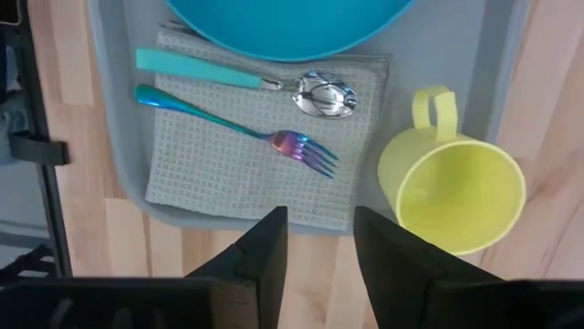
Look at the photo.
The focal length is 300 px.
Prompt: Should the blue fork @ x=236, y=128 go left or right, in this view, to end up in line with the gripper?
Response: right

Prompt: Suppose the gripper extends 0.11 meters forward. Do the fingertips end up short of the point level with the blue fork @ x=236, y=128?
Response: yes

Prompt: Which horizontal direction must the yellow cup @ x=453, y=197 itself travel to be centred in the picture?
Response: left

Prompt: Compared with the grey cloth @ x=246, y=174, is the gripper farther left?
Response: no

Prompt: Quick one: in the image, is the grey cloth @ x=246, y=174 down or up from the teal-handled spoon @ x=246, y=82?
Response: down

Prompt: The teal-handled spoon @ x=246, y=82 is the target. Which way does the yellow cup @ x=453, y=197 have to move in the image to reach it, right or left?
Response: left

Prompt: Does forward motion of 0.39 meters put the gripper's fingertips on the near side of the point level with the teal-handled spoon @ x=246, y=82?
Response: no

